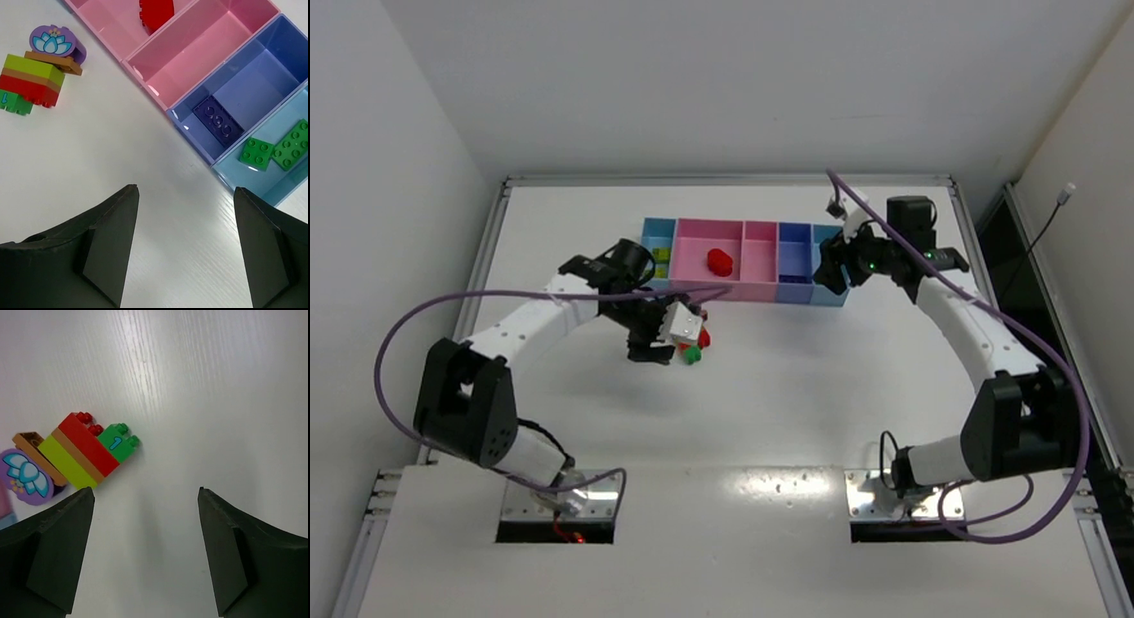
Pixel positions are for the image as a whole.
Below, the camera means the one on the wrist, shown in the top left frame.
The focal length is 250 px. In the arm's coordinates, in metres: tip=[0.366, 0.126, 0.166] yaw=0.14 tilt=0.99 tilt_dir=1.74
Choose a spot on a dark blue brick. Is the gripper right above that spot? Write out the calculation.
Dark blue brick: at (218, 120)
Going straight down, the gripper lands at: (191, 191)
Offset right in the picture ≈ 0.036 m
Offset up in the picture ≈ 0.091 m
Picture right, in the arm's axes = (cos(yaw), sin(yaw)) = (cos(0.14), sin(0.14)) = (0.990, 0.140)
Picture up, in the arm's axes = (-sin(yaw), cos(yaw)) = (-0.140, 0.990)
Move = offset right · picture right + offset up · picture up = 0.036 · (0.990, 0.140) + 0.091 · (-0.140, 0.990) = (0.023, 0.095) m
Target = tip + move = (0.366, 0.126) + (0.023, 0.095) = (0.389, 0.221) m
Length of the move = √(0.023² + 0.095²) = 0.098 m
Lined up (within 0.02 m)? 0.098 ≥ 0.02, so no
